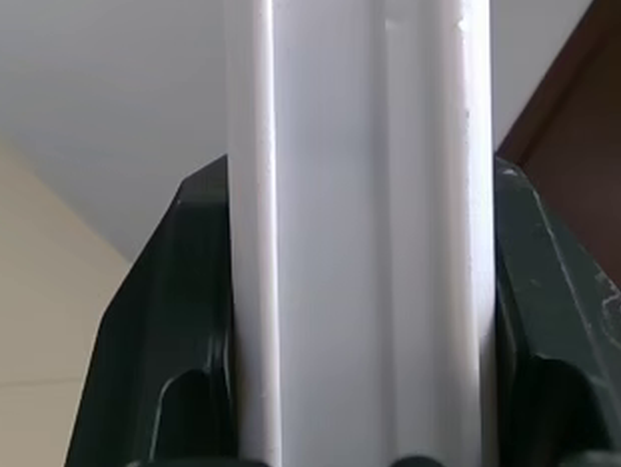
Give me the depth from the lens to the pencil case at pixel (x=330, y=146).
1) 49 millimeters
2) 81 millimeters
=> 2) 81 millimeters
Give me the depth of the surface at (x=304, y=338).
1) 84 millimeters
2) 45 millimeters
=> 1) 84 millimeters
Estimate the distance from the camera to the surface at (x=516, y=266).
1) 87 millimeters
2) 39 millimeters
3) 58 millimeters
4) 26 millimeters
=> 1) 87 millimeters
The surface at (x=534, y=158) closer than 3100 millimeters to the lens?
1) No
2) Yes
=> 2) Yes
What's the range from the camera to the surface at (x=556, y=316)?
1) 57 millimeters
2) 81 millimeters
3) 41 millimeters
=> 2) 81 millimeters
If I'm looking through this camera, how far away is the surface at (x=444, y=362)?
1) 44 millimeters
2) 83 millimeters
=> 2) 83 millimeters
